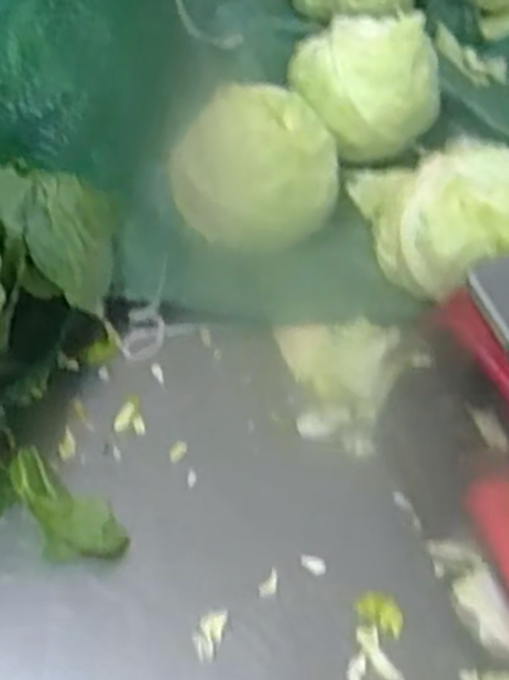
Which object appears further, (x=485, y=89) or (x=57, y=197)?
(x=485, y=89)

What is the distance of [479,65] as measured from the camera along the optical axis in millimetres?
881

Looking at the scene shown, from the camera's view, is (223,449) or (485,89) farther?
(485,89)

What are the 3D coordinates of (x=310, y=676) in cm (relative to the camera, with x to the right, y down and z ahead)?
(2.8, 17.5, 47.8)

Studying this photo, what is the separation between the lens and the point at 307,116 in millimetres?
628

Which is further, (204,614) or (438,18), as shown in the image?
(438,18)

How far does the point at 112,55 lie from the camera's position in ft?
2.235

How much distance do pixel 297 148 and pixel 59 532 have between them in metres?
0.298

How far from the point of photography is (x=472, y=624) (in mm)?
504

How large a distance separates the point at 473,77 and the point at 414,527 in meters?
0.491

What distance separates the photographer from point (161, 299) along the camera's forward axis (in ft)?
2.086

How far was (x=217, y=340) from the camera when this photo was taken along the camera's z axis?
0.627 meters

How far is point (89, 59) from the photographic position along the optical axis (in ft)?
2.220

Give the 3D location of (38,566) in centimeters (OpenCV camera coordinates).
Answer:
(-12.2, 12.8, 51.4)

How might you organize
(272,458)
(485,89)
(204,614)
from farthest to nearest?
(485,89)
(272,458)
(204,614)

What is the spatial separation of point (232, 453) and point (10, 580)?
152 millimetres

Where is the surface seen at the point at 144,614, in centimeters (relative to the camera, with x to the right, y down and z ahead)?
(-6.0, 14.8, 49.4)

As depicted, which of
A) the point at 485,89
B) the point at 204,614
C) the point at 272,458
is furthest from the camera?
the point at 485,89

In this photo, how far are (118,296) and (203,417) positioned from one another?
0.113 m

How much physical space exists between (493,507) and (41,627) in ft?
0.813

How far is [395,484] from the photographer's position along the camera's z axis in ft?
1.823

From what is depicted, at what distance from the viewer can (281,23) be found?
859 mm

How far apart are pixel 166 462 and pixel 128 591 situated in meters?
0.090
